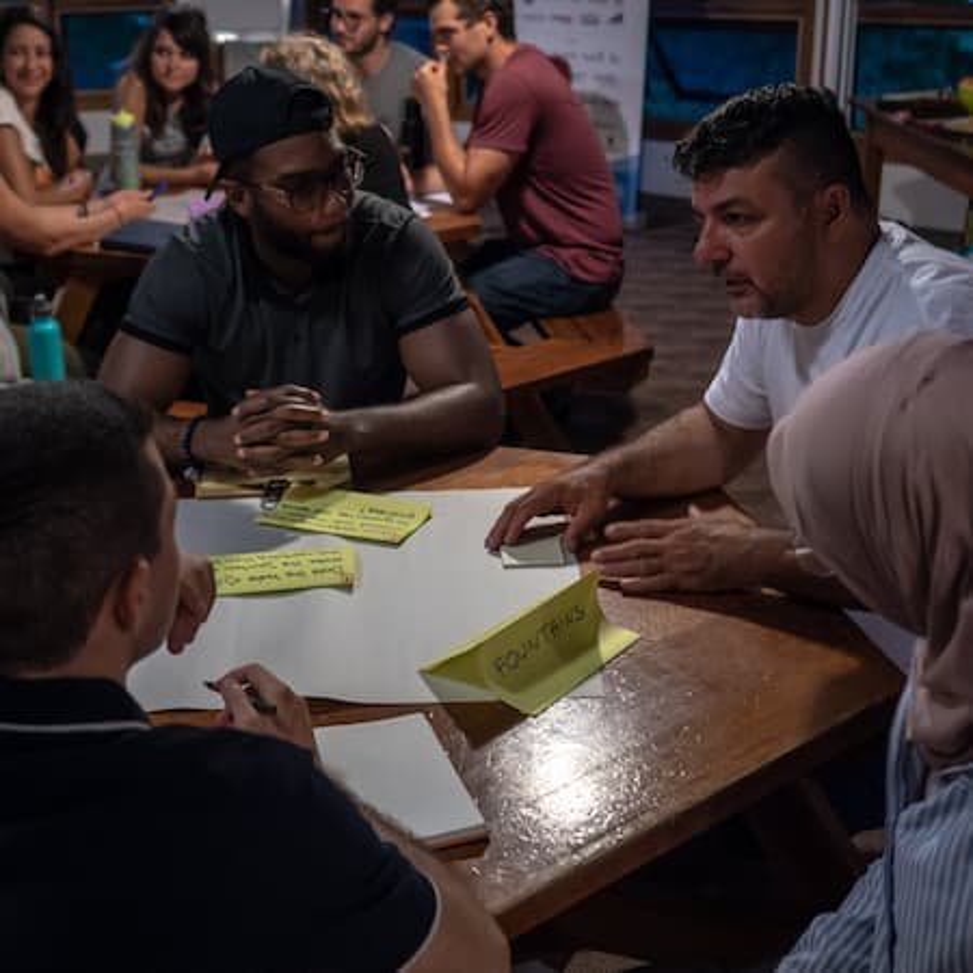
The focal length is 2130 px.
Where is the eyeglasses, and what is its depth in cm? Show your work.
Position in the image: (318, 184)
Edges: (236, 180), (364, 174)
Size in the image = √((364 − 236)² + (180 − 174)²) = 128 px
True size ≈ 18.0 cm
Distance from the camera = focal length × true size ÷ size in the image = 2130 × 18.0 ÷ 128 = 299.5 cm
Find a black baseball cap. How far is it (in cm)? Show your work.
Position in the image: (262, 113)
Edges: (210, 132), (323, 91)
Size in the image = √((323 − 210)² + (132 − 91)²) = 120 px
True size ≈ 16.7 cm
Distance from the camera = focal length × true size ÷ size in the image = 2130 × 16.7 ÷ 120 = 296.4 cm
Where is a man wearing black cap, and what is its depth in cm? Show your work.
Position in the image: (303, 305)
Edges: (212, 102), (381, 452)
Size in the image = √((381 − 212)² + (452 − 102)²) = 389 px
True size ≈ 55.8 cm
Distance from the camera = focal length × true size ÷ size in the image = 2130 × 55.8 ÷ 389 = 305.5 cm
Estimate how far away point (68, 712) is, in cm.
181.1
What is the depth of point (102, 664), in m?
1.882
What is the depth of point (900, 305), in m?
2.725
